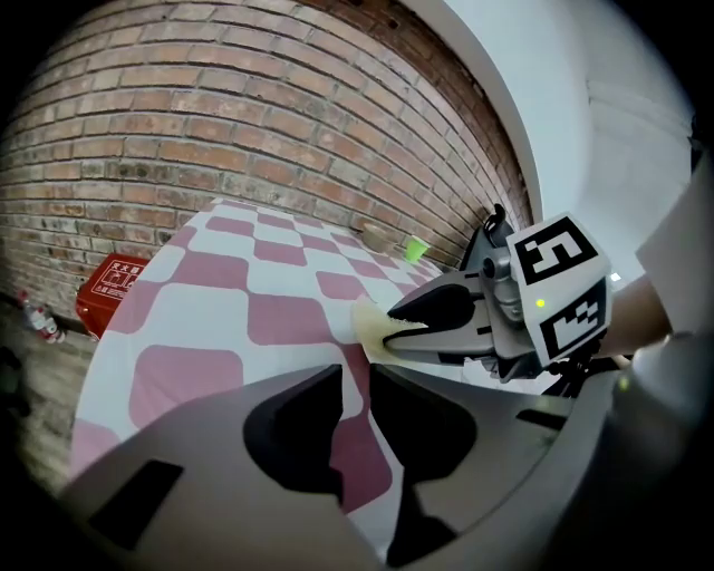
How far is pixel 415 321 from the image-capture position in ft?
0.64

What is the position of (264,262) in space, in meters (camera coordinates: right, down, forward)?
(-0.133, -0.031, 0.224)

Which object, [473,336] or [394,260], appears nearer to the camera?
[473,336]

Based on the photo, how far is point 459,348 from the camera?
0.12 metres

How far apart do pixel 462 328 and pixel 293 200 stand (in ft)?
1.56

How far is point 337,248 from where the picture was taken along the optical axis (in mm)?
382

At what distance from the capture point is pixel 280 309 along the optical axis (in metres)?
0.17

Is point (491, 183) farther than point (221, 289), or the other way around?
point (491, 183)

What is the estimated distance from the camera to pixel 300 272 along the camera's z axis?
0.801 feet

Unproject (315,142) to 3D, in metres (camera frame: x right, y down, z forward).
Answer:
(-0.106, -0.356, 0.344)

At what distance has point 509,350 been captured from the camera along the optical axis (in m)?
0.09

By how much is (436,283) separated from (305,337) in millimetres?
154

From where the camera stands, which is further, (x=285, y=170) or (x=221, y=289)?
(x=285, y=170)

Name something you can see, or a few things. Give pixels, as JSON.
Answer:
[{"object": "red box", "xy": [112, 278]}]

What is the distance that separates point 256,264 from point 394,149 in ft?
1.63

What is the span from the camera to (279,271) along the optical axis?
0.734ft

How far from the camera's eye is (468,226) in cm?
76.8

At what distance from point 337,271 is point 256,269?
0.439 feet
